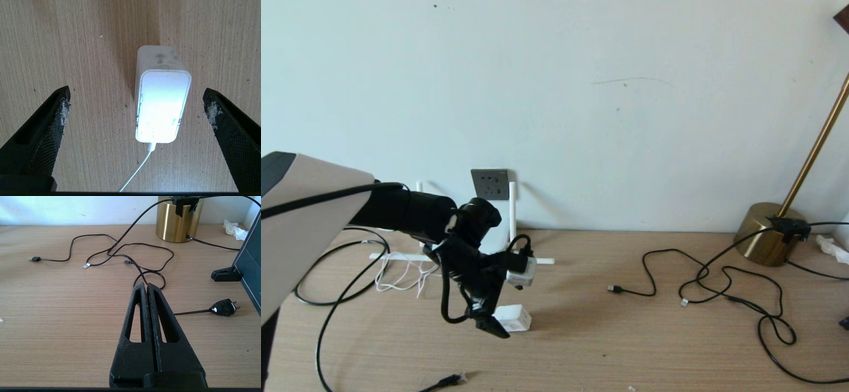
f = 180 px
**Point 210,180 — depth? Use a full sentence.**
Point 210,180 sits 19.9 centimetres from the camera.

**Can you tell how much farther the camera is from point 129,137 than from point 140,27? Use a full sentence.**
From the camera, point 129,137 is more distant than point 140,27 by 3.5 centimetres.

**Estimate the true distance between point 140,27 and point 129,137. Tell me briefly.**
Straight-line distance, point 140,27 to point 129,137: 10.8 centimetres.

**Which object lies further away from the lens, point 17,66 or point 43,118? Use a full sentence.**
Of point 17,66 and point 43,118, the one with the larger depth is point 17,66.

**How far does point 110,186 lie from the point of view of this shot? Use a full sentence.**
The camera sees point 110,186 at a depth of 20.2 centimetres.

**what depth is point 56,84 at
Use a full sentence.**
The camera sees point 56,84 at a depth of 16.9 centimetres.

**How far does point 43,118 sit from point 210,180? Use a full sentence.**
As the crow flies, point 210,180 to point 43,118 is 19.4 centimetres.

